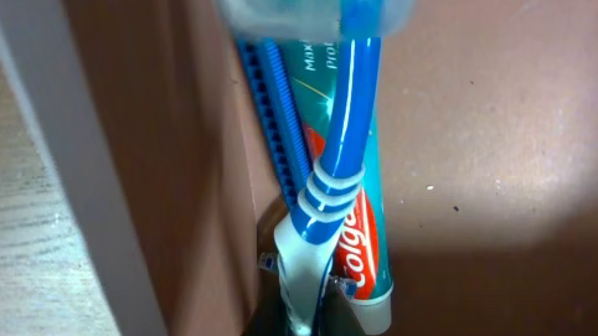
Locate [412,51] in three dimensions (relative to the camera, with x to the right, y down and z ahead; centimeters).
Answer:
(3.8, -3.9, 13.2)

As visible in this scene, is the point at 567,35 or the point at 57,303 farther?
the point at 57,303

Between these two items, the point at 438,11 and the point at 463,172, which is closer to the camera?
the point at 438,11

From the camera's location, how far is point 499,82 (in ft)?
0.438

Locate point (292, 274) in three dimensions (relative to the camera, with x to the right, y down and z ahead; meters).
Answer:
(-0.001, 0.022, 0.083)

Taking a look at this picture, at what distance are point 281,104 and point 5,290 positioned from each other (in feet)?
0.586

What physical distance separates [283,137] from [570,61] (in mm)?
97

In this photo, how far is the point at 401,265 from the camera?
0.173 metres

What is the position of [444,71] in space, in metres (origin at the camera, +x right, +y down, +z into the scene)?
(0.049, -0.033, 0.134)

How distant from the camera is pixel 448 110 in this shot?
140 millimetres

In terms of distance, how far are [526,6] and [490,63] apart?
0.064ft

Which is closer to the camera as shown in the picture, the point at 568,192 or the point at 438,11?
the point at 438,11

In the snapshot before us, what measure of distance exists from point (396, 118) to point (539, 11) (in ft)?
0.180

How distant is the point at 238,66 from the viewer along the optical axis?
0.450ft

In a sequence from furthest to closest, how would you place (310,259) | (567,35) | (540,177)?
(540,177), (567,35), (310,259)

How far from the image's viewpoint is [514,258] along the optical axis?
16.5 cm

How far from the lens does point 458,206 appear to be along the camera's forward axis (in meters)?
0.156

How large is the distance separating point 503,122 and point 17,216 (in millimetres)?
205

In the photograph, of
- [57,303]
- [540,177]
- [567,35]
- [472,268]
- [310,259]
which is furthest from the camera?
[57,303]

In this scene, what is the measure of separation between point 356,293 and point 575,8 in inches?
4.75

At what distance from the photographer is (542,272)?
16.7cm

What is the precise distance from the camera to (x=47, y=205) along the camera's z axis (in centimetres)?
17.6

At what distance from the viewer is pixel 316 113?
130mm
